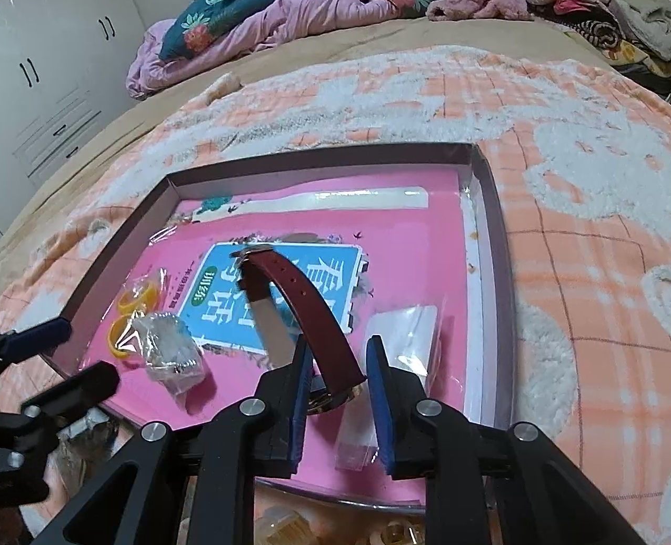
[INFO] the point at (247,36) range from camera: 109.8 centimeters
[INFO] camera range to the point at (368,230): 22.5 centimeters
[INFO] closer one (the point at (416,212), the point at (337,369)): The point at (337,369)
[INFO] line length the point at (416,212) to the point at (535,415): 15.9 centimeters
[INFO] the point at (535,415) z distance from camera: 11.7 centimeters
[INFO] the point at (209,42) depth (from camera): 109.2 centimeters
